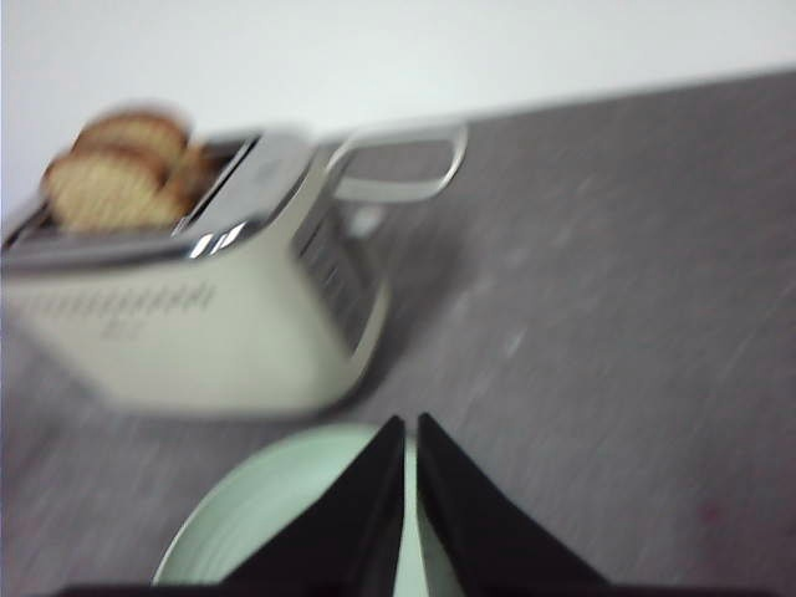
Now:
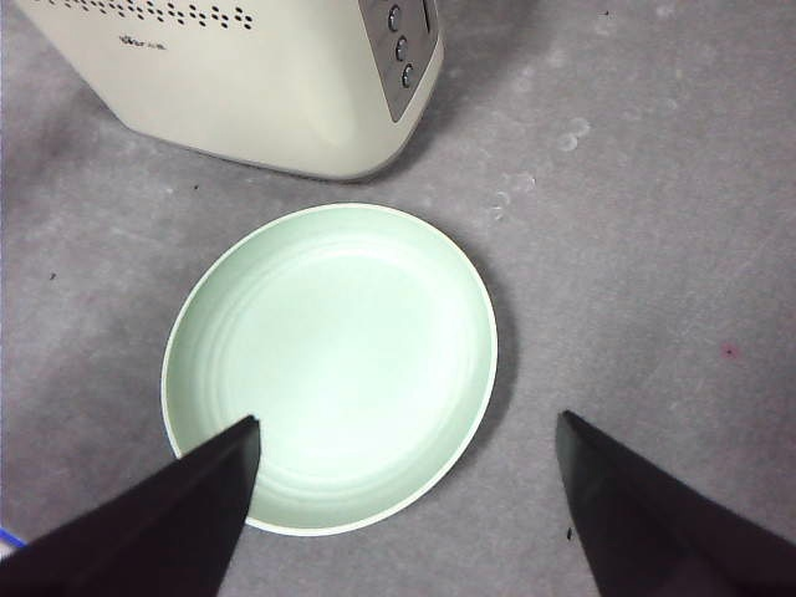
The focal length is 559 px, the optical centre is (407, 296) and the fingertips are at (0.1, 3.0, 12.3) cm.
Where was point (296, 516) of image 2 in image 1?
out of view
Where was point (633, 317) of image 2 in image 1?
[608, 498]
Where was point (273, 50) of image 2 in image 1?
[232, 319]
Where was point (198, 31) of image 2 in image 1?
[168, 315]
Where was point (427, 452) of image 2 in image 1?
out of view
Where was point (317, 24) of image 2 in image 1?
[266, 292]
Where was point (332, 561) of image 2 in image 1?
out of view
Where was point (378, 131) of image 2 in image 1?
[336, 366]
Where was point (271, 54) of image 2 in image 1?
[231, 322]
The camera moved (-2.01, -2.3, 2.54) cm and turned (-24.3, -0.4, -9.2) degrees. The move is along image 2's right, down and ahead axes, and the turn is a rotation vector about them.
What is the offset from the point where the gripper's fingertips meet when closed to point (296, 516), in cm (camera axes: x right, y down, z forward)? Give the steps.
Same point in image 1: out of view, so can't triangulate
Depth ≈ 29.6 cm
Right of the camera = (x − centre x) × depth ÷ focal length = (296 − 407) × 29.6 ÷ 559 = -5.9 cm
Down from the camera = (y − centre y) × depth ÷ focal length = (516 − 296) × 29.6 ÷ 559 = 11.6 cm
From the fingertips = (right, down, depth) − fingertips = (-5.9, 11.6, 29.6) − (0.1, 3.0, 12.3) = (-6.0, 8.6, 17.3) cm
Between the fingers? no
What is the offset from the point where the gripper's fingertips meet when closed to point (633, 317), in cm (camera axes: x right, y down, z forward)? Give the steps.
Same point in image 1: (608, 498)
Lens distortion: small
Without the rotation = (608, 498) rotated by (24.3, 0.4, 9.2) degrees = (585, 281)
Parallax in x = 585 − 633 = -48 px
Pixels from centre = 585 − 407 = 178 px
Depth = (focal length × move right − pixels from centre × move ahead) ÷ parallax = (559 × (-2.01) − 178 × 2.54) ÷ (-48) = (-1123.59 − 452.12) ÷ (-48) = -1575.71 ÷ (-48) = 32.8 cm
Right of the camera = (x − centre x) × depth ÷ focal length = (633 − 407) × 32.8 ÷ 559 = 13.3 cm
Down from the camera = (y − centre y) × depth ÷ focal length = (317 − 296) × 32.8 ÷ 559 = 1.2 cm
From the fingertips = (right, down, depth) − fingertips = (13.3, 1.2, 32.8) − (0.1, 3.0, 12.3) = (13.2, -1.8, 20.5) cm
Between the fingers? no
